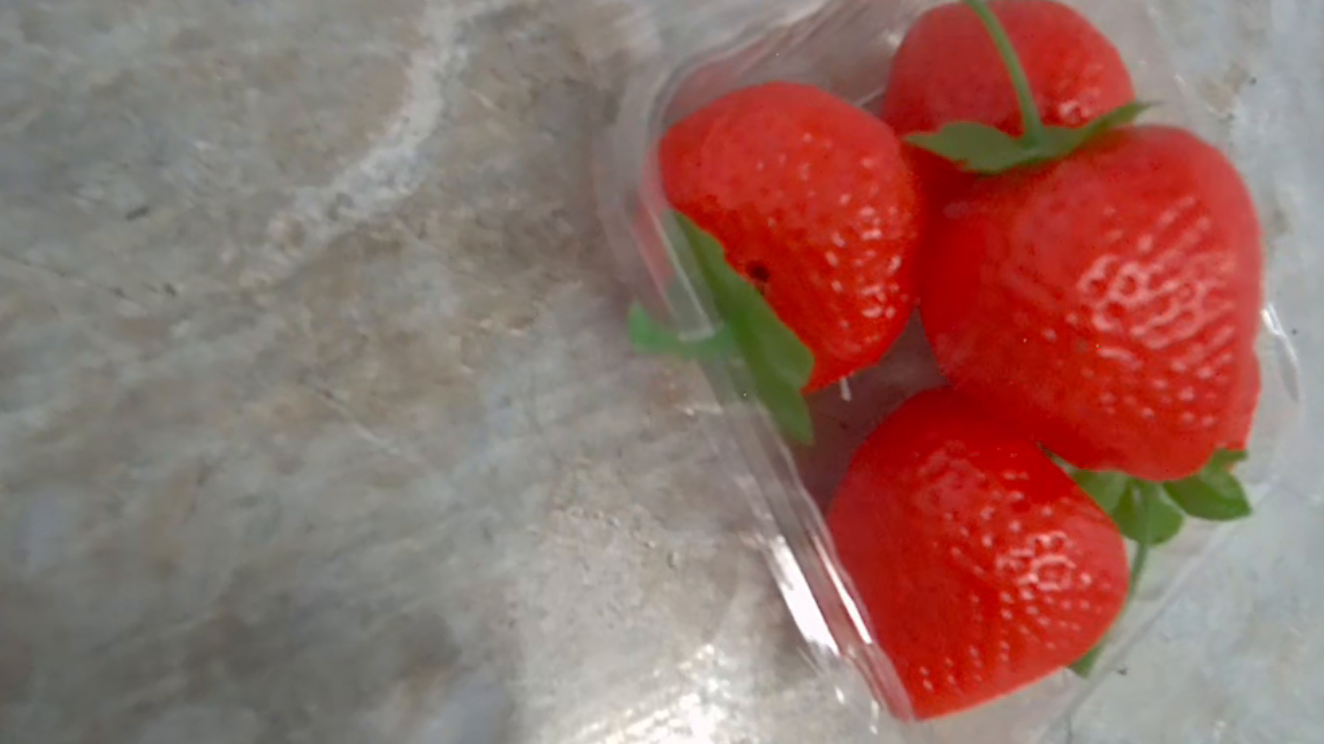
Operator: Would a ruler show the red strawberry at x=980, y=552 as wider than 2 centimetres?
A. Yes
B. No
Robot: A.
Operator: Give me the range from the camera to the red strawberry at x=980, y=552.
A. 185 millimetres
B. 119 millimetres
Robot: B.
